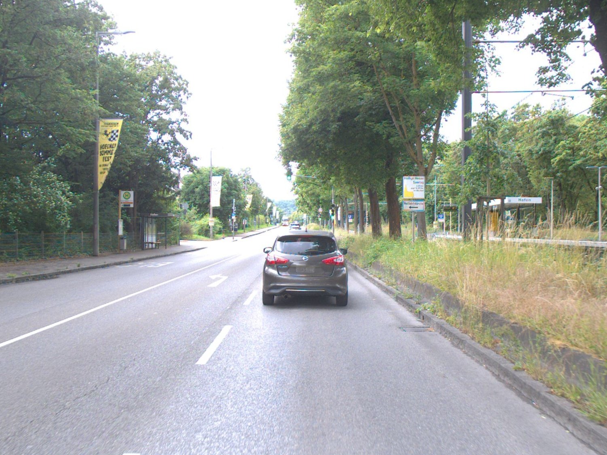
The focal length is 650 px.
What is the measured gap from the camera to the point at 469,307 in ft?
28.9

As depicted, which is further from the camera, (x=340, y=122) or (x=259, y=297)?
(x=340, y=122)

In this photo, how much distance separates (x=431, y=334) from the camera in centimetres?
974

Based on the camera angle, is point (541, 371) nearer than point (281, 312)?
Yes

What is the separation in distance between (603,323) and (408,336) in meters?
4.05

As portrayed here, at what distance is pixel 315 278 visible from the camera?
41.1ft

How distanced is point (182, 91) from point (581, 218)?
3676 centimetres

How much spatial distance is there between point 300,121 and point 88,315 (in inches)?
609

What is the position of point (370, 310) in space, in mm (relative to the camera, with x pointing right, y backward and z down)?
(1303, -12750, 1548)

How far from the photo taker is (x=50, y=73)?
22.8 m

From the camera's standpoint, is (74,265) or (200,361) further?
(74,265)

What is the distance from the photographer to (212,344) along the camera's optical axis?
8.64 m

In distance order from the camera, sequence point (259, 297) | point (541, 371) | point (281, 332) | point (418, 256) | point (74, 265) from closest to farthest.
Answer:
point (541, 371)
point (281, 332)
point (259, 297)
point (418, 256)
point (74, 265)

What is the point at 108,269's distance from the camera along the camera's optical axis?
85.3 feet

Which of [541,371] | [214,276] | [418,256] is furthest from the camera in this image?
[214,276]

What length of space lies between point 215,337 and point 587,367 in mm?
5050

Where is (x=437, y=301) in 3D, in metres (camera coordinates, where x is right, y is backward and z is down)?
(2.34, -11.31, 1.24)

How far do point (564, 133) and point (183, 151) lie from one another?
27.7m

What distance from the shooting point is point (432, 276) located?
13659 millimetres

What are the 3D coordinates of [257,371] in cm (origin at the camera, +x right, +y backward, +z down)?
(-51, -725, 152)

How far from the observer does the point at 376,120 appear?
28.1 meters

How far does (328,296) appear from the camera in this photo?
13141mm

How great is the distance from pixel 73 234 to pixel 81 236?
95cm
